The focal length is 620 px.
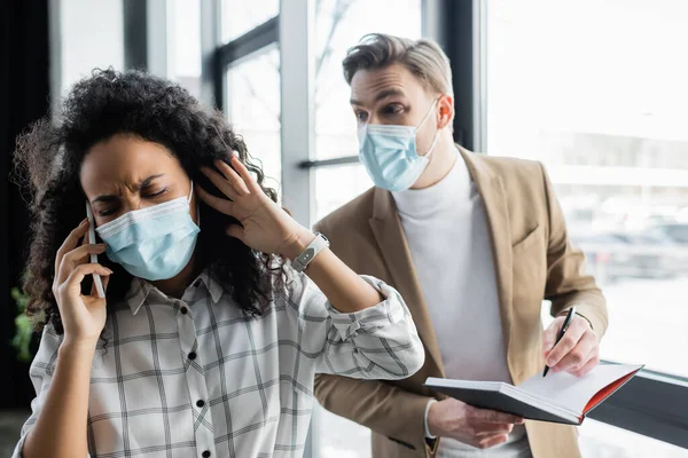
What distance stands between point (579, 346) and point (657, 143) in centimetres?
65

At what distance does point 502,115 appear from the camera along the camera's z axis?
204cm

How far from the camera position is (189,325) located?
1.23 metres

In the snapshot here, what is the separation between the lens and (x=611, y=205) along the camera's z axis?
1.73 m

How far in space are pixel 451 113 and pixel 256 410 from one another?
2.96 feet

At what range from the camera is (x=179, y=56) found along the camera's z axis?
410 centimetres

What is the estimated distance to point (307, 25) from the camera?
3043 millimetres

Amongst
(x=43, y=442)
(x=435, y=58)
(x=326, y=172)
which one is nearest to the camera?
(x=43, y=442)

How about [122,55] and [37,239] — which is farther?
[122,55]

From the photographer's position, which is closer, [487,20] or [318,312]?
[318,312]

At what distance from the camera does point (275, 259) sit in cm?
136

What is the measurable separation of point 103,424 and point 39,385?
16cm

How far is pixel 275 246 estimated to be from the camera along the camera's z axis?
123cm

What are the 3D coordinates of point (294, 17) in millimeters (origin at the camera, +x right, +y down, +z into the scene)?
(-241, -1020, 3004)

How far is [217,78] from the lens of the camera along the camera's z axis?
4.14 meters

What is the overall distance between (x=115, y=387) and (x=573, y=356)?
2.94 feet

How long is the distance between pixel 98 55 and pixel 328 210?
193cm

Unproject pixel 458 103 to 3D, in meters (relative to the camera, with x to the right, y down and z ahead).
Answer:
(0.37, -0.41, 2.03)

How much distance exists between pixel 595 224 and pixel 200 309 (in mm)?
1158

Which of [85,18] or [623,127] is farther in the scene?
[85,18]

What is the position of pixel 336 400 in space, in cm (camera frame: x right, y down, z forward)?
(-2, 44, 158)

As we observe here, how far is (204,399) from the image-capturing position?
3.88 feet

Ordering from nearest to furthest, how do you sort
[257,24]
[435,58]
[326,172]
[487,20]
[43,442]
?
[43,442], [435,58], [487,20], [326,172], [257,24]
